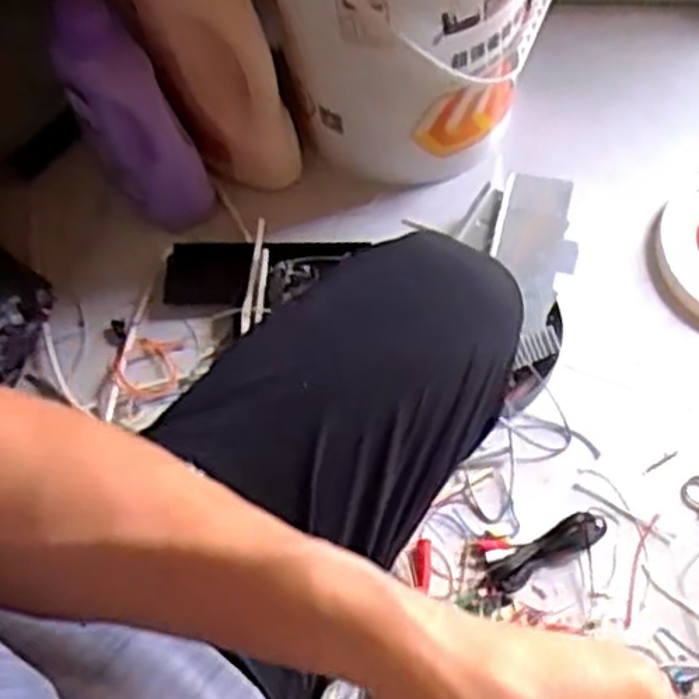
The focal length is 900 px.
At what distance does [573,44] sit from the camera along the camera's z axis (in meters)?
1.188

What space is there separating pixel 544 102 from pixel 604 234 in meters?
0.286

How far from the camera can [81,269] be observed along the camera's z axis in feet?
3.607

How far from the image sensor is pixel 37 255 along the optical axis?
108.7 cm

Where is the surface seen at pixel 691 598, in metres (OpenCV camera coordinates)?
(0.326, 0.237, 0.823)

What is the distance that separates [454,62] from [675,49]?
1.512ft

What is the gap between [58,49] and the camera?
895 millimetres

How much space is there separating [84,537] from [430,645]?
0.458 feet

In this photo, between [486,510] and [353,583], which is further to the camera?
[486,510]

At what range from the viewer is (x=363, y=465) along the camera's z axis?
1.735 ft

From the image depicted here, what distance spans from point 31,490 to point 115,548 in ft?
0.128

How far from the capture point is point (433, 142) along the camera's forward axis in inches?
39.90

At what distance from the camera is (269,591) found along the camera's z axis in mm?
362

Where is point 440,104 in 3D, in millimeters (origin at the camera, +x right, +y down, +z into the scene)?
(102, -266, 972)

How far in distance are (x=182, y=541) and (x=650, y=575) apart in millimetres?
603

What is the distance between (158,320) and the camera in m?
1.020

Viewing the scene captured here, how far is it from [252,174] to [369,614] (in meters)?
0.812

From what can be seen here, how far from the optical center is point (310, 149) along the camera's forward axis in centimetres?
105.9

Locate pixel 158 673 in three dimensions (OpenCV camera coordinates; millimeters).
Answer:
(-87, 153, 453)
